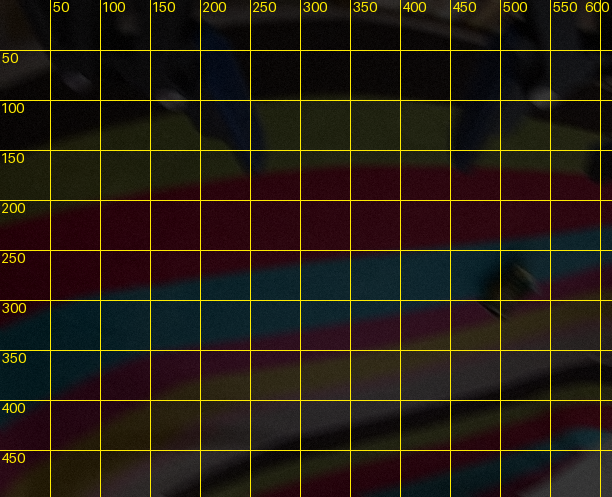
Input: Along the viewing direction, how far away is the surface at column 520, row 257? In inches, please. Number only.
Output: 11.3
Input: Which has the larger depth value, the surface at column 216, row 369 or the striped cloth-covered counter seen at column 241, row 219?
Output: surface at column 216, row 369
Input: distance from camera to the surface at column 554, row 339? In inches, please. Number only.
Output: 15.0
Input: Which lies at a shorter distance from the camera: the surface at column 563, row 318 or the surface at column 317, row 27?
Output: surface at column 317, row 27
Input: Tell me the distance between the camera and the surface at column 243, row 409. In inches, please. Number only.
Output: 12.5
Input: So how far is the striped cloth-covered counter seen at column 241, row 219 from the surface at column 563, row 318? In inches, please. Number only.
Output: 16.8
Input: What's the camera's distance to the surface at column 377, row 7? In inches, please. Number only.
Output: 6.3
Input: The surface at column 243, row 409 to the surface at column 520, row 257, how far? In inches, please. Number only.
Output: 12.2
